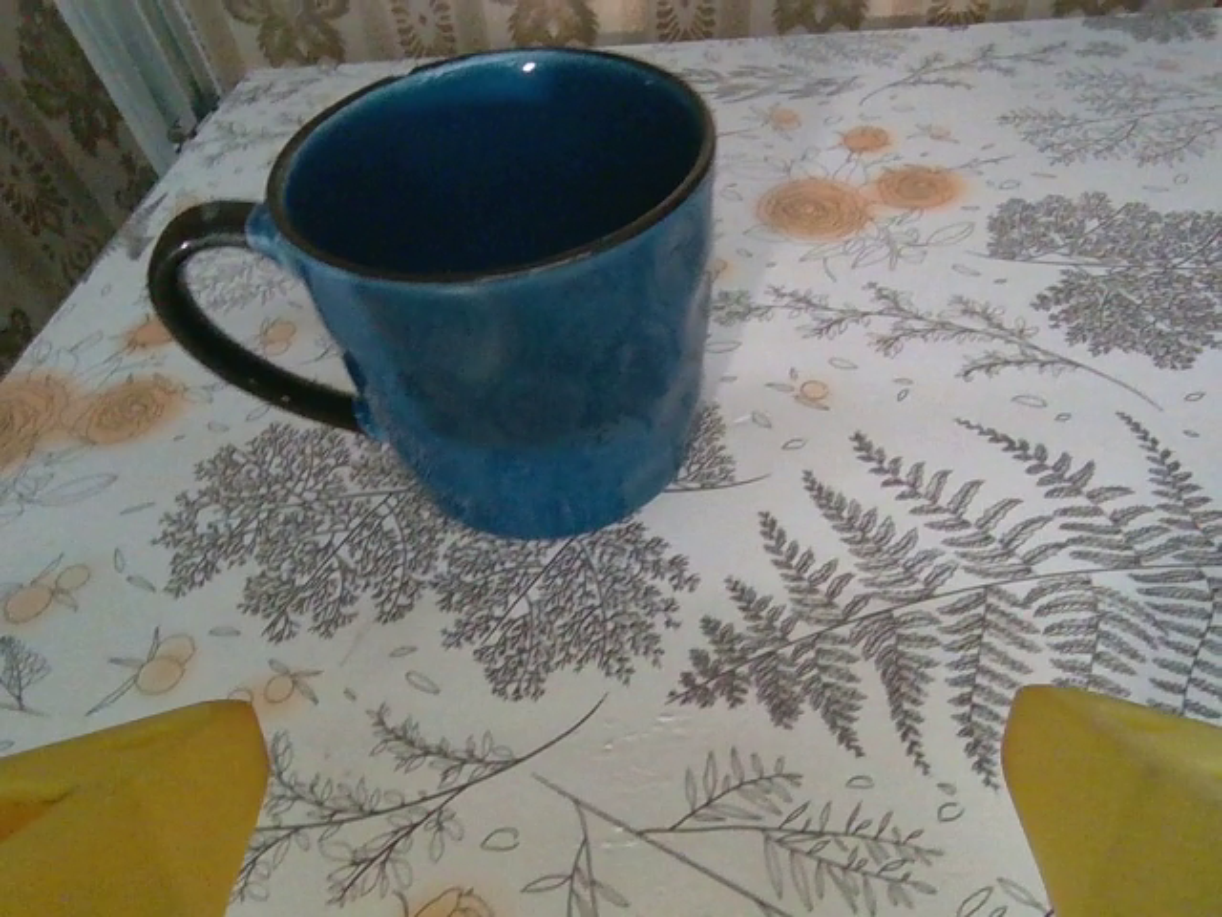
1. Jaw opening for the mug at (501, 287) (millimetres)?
116 millimetres.
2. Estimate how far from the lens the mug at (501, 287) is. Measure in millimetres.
122 millimetres.
